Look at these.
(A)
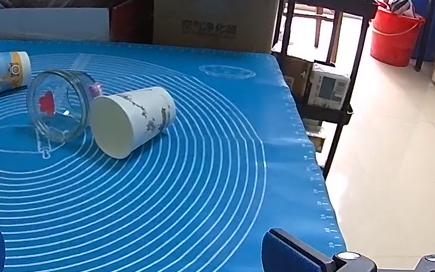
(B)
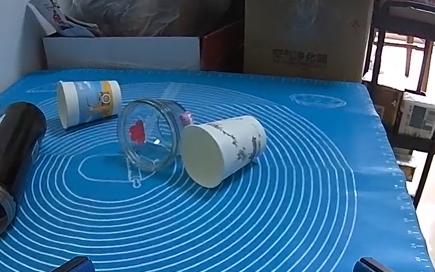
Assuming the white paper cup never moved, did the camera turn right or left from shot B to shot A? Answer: right
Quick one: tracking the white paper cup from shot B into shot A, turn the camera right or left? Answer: left
